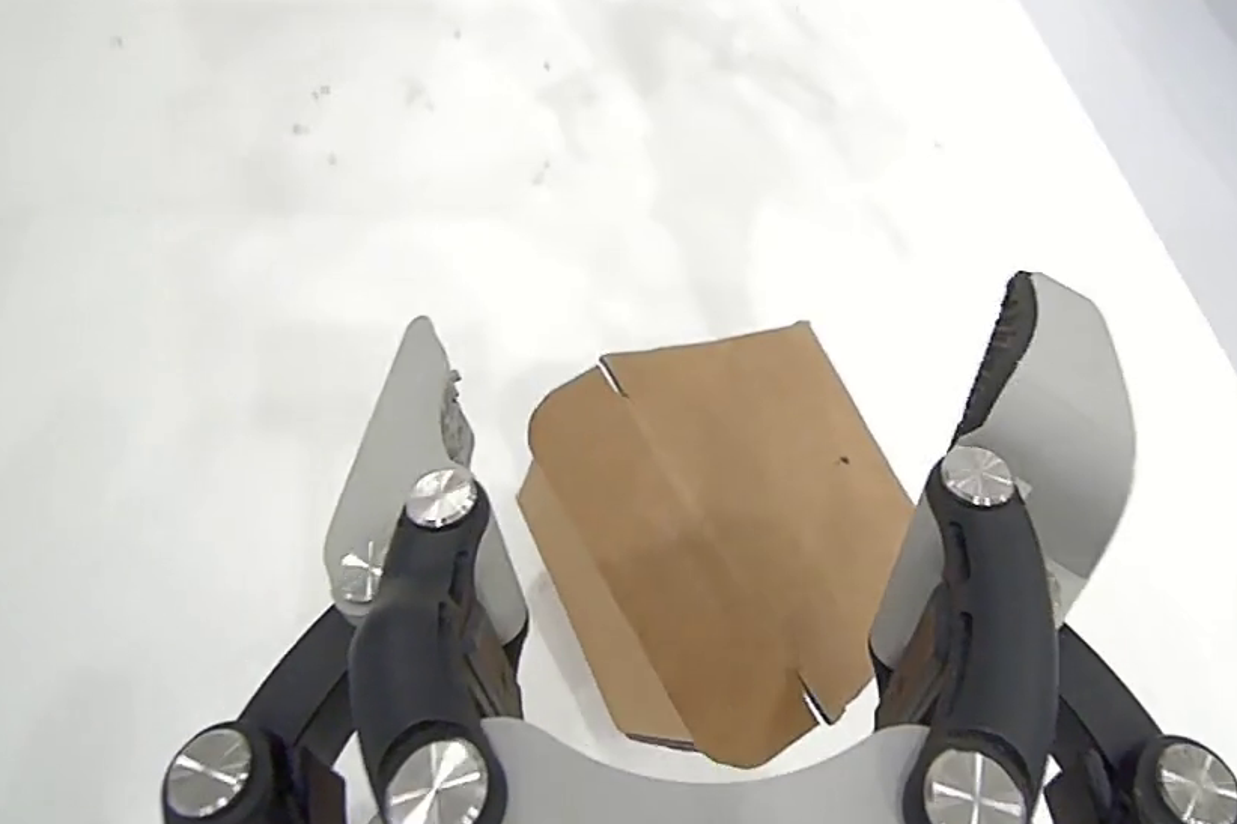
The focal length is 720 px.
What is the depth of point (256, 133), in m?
0.27
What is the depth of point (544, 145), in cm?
30.8
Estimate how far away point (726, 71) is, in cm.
36.3
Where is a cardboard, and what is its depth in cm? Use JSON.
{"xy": [714, 508], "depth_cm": 16.0}
